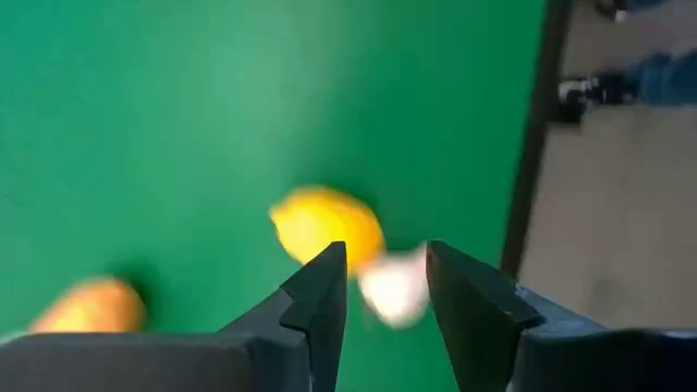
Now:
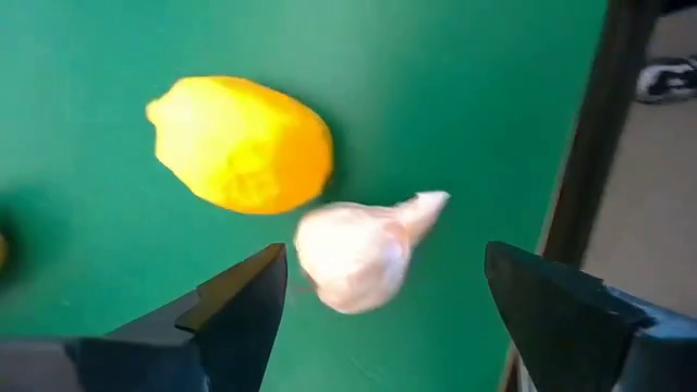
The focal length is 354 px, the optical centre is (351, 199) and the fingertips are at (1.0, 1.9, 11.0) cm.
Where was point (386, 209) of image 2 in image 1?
[408, 254]
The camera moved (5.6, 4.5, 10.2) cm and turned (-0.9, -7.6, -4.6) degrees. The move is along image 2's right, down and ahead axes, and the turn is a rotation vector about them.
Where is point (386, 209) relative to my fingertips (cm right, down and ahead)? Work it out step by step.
In image 1: (408, 254)
Lens distortion: small
Without the rotation = (408, 254) rotated by (0.9, 7.6, 4.6) degrees = (453, 256)
Disparity in x = 453 − 386 = 67 px
Pixels from centre = 453 − 351 = 102 px
Depth = (focal length × move right − pixels from centre × move ahead) / disparity = (354 × 5.6 − 102 × 10.2) / 67 = (1982.4 − 1040.4) / 67 = 942 / 67 = 14.1 cm
Right of the camera = (x − centre x) × depth / focal length = (386 − 351) × 14.1 / 354 = 1.4 cm
Down from the camera = (y − centre y) × depth / focal length = (209 − 199) × 14.1 / 354 = 0.4 cm
Offset = (right, down, depth) − fingertips = (1.4, 0.4, 14.1) − (1.0, 1.9, 11.0) = (0.4, -1.5, 3.1) cm
If I closed now, would that point be between the fingertips? no
